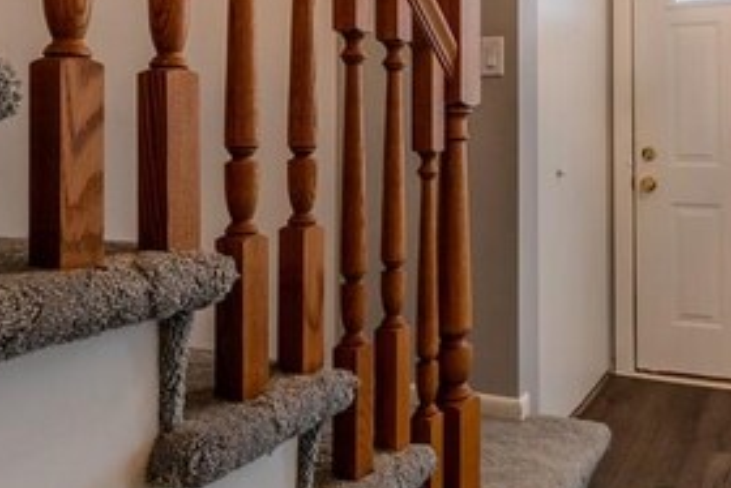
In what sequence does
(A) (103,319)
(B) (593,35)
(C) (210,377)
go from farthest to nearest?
(B) (593,35) > (C) (210,377) > (A) (103,319)

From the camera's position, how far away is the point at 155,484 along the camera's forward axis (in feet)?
2.70

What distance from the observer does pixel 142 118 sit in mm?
812

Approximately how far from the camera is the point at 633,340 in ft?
10.1

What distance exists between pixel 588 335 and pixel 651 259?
1.49ft

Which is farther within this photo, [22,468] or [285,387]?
[285,387]

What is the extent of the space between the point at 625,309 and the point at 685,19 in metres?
1.30

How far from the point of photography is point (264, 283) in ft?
3.14

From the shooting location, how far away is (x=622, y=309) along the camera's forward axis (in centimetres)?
309

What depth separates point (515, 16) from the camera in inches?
85.5

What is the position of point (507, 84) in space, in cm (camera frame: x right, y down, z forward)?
(45, -51, 221)

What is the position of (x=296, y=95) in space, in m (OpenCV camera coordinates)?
(-0.09, -0.21, 1.00)

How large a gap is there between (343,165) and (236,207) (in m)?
0.25

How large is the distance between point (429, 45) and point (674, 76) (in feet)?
6.69

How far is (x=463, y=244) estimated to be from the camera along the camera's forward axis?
135cm

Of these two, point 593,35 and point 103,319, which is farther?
point 593,35

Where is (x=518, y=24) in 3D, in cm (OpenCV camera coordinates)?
(48, -70, 218)

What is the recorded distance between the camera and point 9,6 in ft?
5.40

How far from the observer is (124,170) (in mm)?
1869

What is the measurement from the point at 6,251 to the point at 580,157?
7.21 feet

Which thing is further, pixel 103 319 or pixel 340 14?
pixel 340 14

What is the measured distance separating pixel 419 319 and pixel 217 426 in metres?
0.56

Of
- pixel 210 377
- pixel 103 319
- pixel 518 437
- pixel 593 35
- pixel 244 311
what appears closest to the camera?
pixel 103 319
